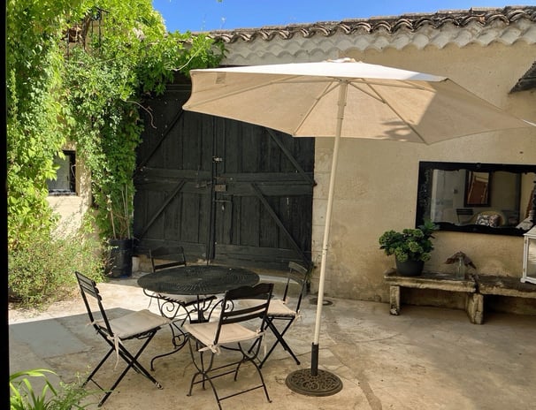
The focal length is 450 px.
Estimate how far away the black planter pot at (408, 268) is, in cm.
519.1
